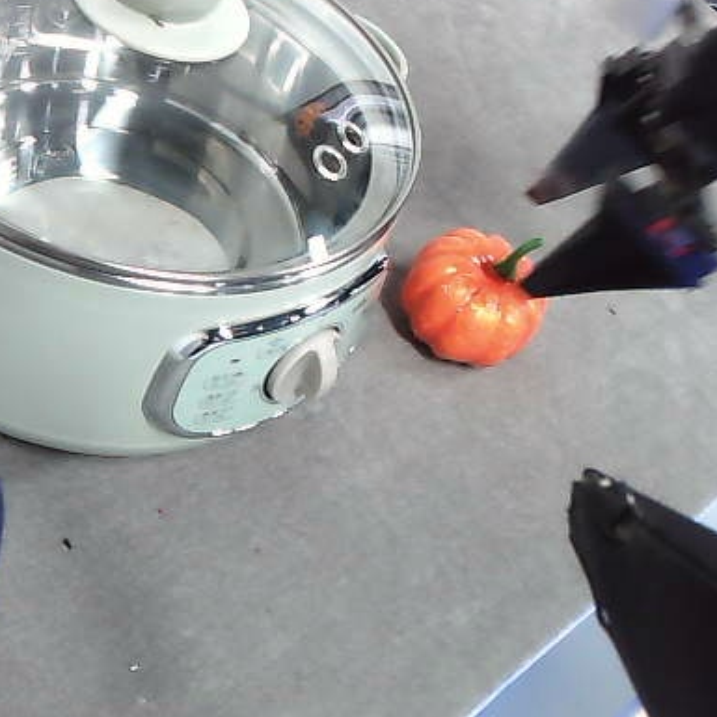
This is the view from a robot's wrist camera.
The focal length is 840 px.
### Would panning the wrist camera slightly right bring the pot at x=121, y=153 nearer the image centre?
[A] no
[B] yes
A

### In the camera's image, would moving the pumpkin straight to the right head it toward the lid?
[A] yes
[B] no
B

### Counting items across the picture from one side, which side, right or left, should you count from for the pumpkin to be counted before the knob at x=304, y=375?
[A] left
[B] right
B

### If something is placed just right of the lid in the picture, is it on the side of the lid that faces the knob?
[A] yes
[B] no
A

